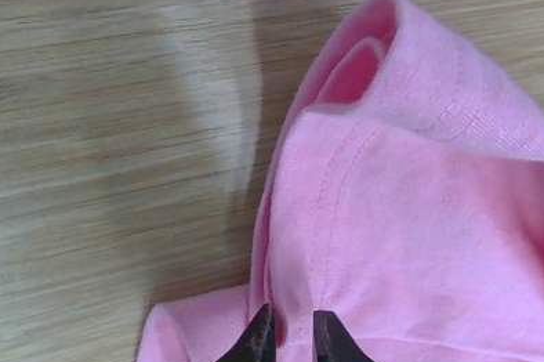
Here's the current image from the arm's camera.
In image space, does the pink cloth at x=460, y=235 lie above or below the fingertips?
above
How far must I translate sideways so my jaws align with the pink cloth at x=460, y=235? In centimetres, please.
right: 5.3
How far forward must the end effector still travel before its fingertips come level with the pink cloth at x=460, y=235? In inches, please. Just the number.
1.4
